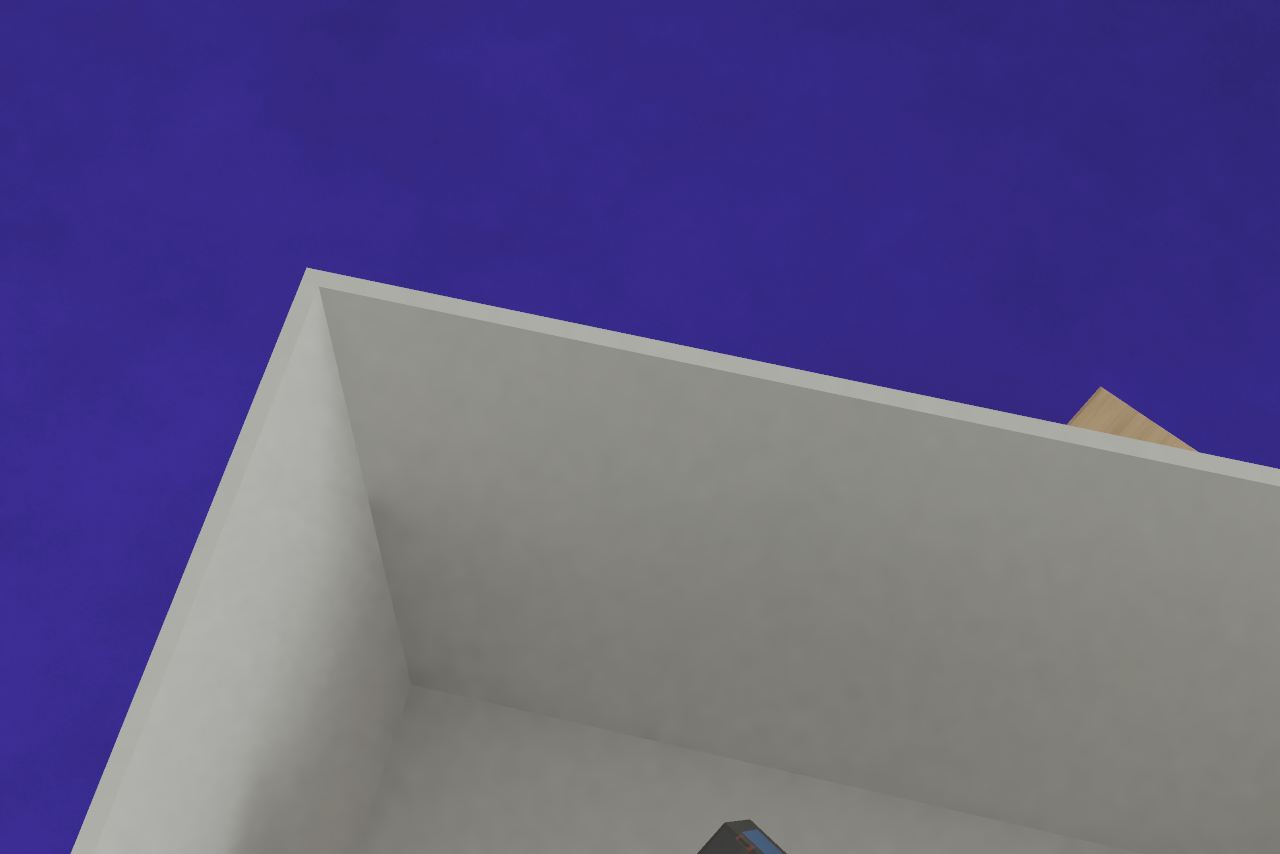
1. Which one is farther, camera-wise: point column 545, row 625 or point column 572, row 474?
point column 545, row 625
2. I need to know: is point column 285, row 446 over 1000 millimeters from the camera? Answer yes or no.
no
3. Give the depth of point column 396, row 247 relative to the camera.
730 millimeters
4. So how far away from us is point column 916, row 493 in this picture?
468 millimeters
5. I'm wondering how far point column 916, row 493 is from point column 285, row 446.
142 millimeters
